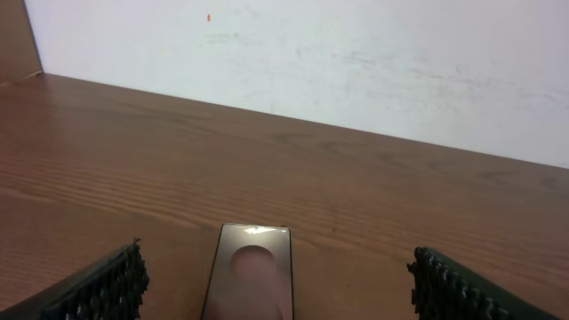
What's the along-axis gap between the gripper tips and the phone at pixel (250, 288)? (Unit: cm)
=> 11.5 cm
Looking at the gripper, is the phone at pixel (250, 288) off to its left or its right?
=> left
